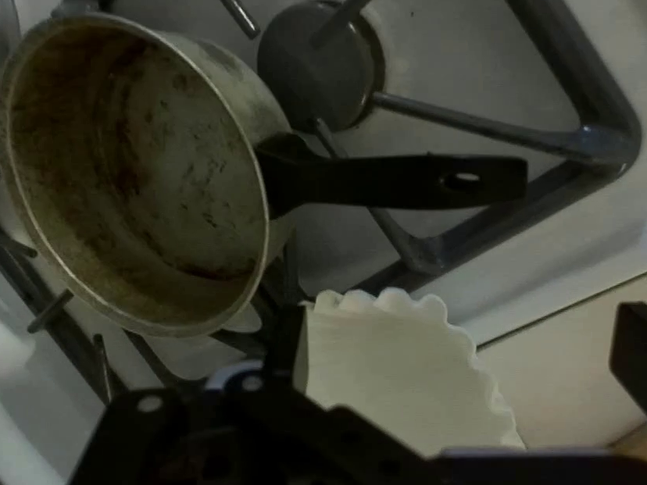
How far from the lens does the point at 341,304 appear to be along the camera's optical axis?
0.293 metres

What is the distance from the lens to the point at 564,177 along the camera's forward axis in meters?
0.262

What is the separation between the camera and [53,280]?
0.482 m

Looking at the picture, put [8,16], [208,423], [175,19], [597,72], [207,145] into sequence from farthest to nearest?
[8,16] > [175,19] > [207,145] > [597,72] > [208,423]

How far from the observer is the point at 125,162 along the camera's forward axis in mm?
357

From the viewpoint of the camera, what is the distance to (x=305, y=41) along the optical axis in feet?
1.002

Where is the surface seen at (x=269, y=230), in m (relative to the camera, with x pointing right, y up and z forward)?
(-0.024, 0.005, 0.259)

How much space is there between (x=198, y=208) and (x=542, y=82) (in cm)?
20.0

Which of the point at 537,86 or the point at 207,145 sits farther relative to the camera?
the point at 207,145

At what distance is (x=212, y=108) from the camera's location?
0.312 metres

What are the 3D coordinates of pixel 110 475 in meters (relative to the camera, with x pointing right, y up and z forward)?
(-0.033, -0.036, 0.091)

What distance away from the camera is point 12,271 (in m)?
0.506

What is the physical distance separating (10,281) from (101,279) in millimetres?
220

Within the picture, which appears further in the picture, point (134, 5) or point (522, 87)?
point (134, 5)

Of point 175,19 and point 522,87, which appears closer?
point 522,87

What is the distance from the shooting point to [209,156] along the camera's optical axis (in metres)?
0.325

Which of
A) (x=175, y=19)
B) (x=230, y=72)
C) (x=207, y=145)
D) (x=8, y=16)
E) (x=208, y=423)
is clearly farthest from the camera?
(x=8, y=16)

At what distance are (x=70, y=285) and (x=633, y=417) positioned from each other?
31.2 centimetres

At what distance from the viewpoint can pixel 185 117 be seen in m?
0.323

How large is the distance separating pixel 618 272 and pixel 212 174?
0.218m

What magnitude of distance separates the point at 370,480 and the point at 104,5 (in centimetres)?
36.7

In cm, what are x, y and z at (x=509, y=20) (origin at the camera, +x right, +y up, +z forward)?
(8.7, 10.4, 26.6)

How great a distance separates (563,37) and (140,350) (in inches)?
13.54
